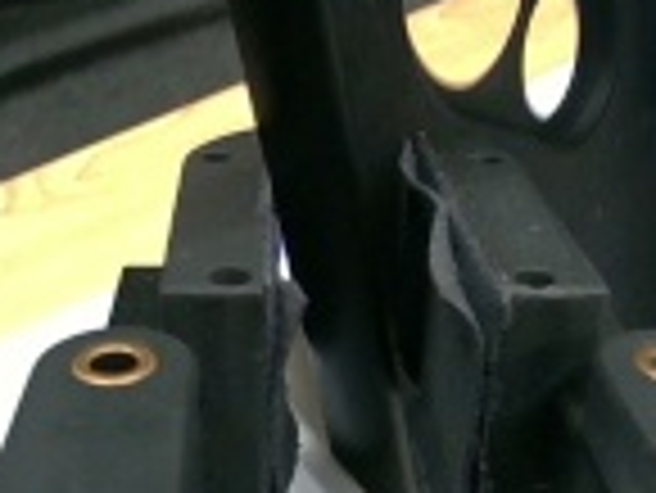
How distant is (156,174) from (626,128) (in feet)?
0.752

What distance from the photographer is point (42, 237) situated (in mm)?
317

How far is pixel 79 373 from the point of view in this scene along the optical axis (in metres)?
0.074

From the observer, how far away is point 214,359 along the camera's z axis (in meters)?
0.085

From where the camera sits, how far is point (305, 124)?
0.094 m

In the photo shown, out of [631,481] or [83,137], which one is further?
[83,137]

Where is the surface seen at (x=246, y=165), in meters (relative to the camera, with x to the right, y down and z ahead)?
(-0.009, -0.009, 0.105)

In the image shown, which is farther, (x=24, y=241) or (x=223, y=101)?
(x=223, y=101)

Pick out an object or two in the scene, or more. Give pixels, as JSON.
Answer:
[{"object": "case", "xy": [450, 56]}]

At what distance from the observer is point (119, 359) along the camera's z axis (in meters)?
0.077

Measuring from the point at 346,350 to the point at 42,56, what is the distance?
1.827 m

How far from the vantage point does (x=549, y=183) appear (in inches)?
4.88

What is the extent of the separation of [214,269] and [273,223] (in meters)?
0.012

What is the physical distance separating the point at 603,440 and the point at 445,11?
1.298 feet

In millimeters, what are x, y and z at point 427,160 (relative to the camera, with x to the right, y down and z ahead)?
(10, -9, 100)

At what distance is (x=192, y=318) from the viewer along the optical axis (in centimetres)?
8.4

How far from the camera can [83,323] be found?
0.905 ft
